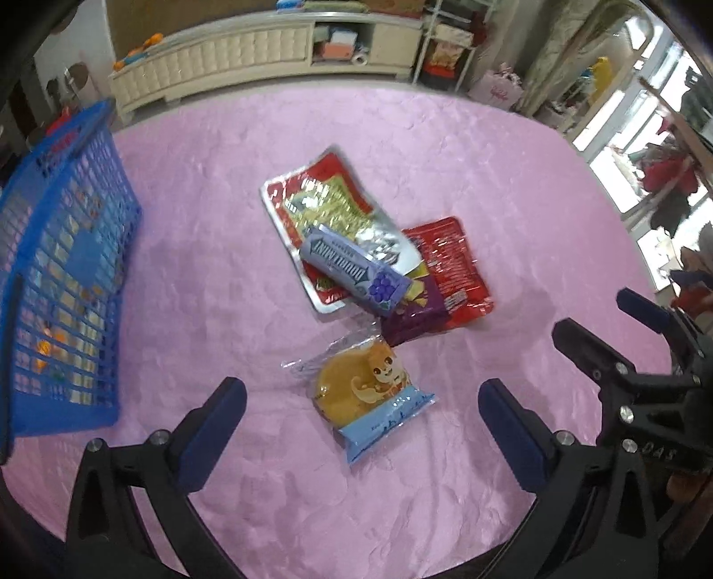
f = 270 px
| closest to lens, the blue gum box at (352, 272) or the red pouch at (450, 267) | the blue gum box |
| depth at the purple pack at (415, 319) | 19cm |
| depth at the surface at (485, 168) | 28cm |
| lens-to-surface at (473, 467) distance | 16cm |
